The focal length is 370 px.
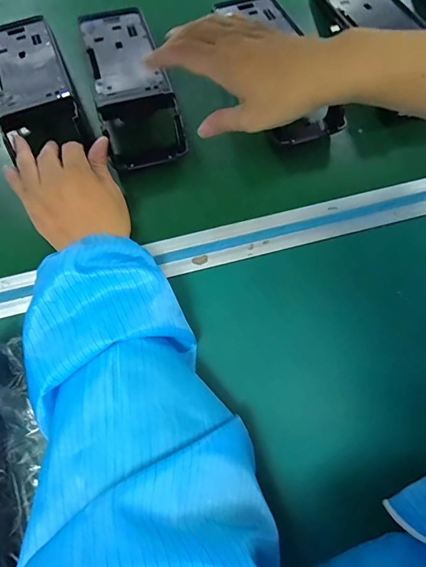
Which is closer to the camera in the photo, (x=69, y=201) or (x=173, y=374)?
(x=173, y=374)

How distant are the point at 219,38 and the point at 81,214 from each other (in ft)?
0.585

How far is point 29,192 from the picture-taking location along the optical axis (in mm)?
338

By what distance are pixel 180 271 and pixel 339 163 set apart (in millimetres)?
217

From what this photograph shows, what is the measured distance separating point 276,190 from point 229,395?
220 mm

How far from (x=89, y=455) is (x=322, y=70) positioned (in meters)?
0.309

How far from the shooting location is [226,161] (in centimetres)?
40.6

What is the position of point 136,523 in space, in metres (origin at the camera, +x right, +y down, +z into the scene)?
(-0.040, 0.125, 0.188)

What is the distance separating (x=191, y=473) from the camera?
0.234 metres

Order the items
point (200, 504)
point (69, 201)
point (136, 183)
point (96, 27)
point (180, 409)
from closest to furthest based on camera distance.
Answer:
point (200, 504) < point (180, 409) < point (69, 201) < point (136, 183) < point (96, 27)

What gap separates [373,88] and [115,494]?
308 mm

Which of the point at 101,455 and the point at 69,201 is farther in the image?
the point at 69,201

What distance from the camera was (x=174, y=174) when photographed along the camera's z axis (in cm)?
40.4

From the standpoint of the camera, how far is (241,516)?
0.231 meters

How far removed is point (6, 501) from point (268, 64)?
0.392 m

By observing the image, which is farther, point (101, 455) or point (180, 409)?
point (180, 409)

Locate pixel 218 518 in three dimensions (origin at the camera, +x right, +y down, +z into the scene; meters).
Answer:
(0.003, 0.143, 0.221)

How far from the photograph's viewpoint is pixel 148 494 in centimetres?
20.6

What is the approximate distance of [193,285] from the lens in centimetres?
36.0

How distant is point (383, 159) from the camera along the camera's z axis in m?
0.419

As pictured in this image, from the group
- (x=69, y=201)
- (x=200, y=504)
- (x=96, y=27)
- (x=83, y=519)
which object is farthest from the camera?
(x=96, y=27)

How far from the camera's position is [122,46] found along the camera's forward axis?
422 millimetres

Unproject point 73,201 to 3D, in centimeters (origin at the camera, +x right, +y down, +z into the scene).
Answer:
(-12.3, -7.2, 32.4)
